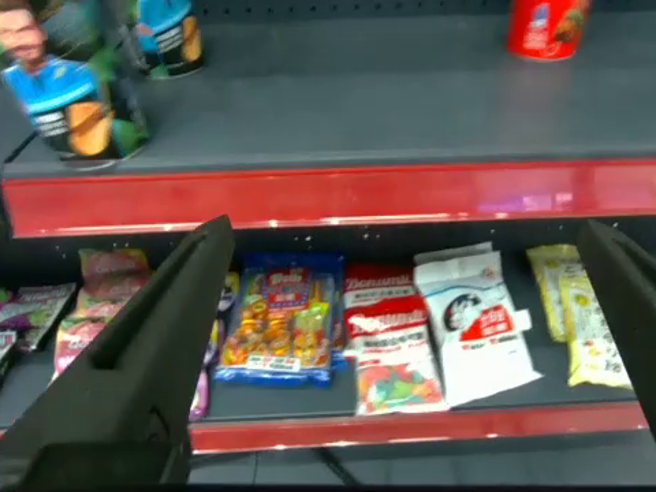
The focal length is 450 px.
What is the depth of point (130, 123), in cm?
31.1
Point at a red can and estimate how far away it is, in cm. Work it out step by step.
Pixel: (547, 22)
Edge pixels: (510, 30), (581, 30)
Span in the image = 581 - 510 = 71 px
Actual span: about 6.3 cm
Distance = focal length * actual span / span in the image = 450 * 6.3 / 71 = 39.9 cm
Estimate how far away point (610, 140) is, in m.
0.319
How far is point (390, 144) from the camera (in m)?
0.320
